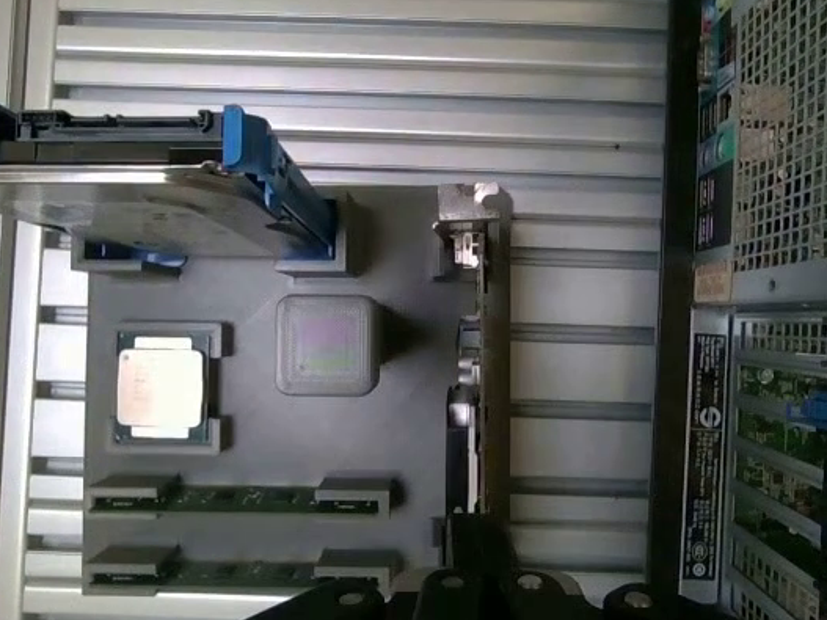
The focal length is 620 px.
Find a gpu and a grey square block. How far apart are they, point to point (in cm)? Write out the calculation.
Gpu: at (477, 372), depth: about 24.1 cm
Grey square block: at (325, 341), depth: about 17.4 cm
Gap across the image: about 5.0 cm
Depth gap = 24.1 - 17.4 = 6.7 cm
Total distance = sqrt(gap across the image^2 + depth gap^2) = sqrt(5.0^2 + 6.7^2) = 8.4 cm
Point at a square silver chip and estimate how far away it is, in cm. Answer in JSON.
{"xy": [165, 385], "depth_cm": 29.6}
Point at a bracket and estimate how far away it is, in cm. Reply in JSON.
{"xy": [466, 223], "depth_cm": 20.6}
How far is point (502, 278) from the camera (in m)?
0.31
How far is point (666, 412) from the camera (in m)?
0.30
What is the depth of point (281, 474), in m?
0.31
